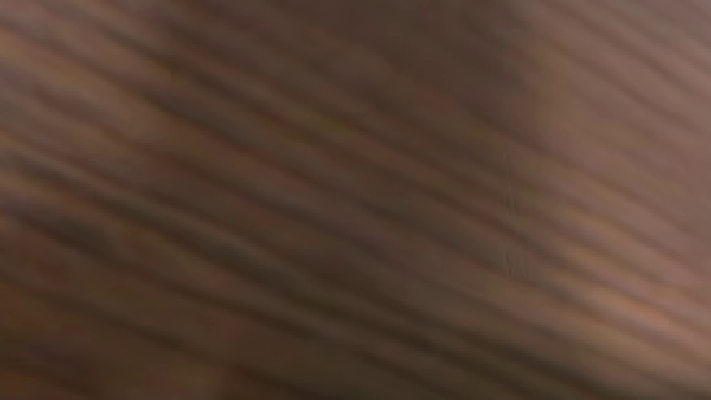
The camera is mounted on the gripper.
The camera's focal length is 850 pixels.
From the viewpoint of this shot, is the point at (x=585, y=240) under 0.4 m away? yes
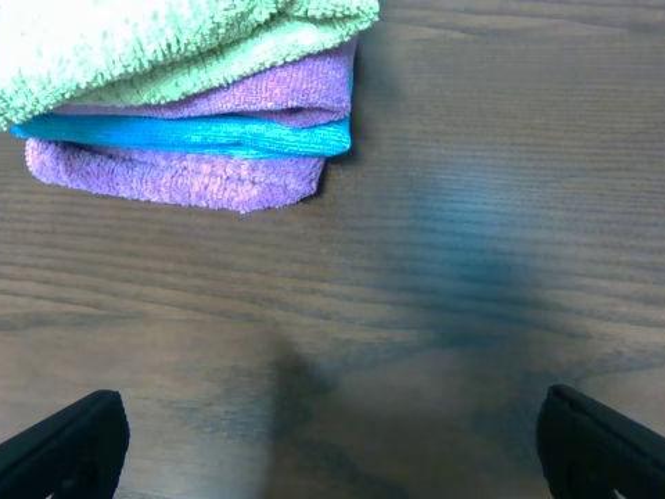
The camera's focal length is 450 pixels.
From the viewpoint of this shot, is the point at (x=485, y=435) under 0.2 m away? yes
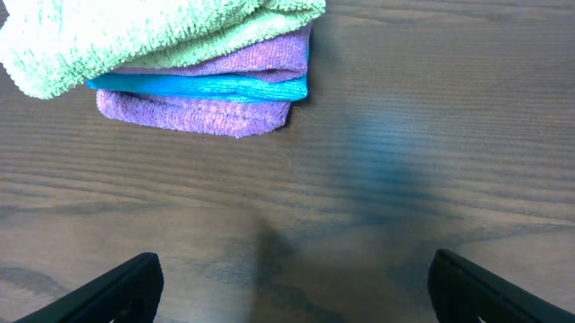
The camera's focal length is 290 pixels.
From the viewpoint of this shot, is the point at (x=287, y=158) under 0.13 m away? no
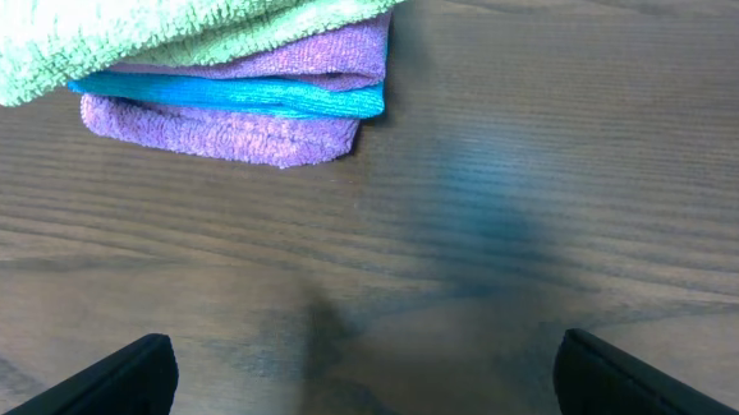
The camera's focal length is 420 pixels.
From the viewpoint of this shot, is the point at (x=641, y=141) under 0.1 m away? no
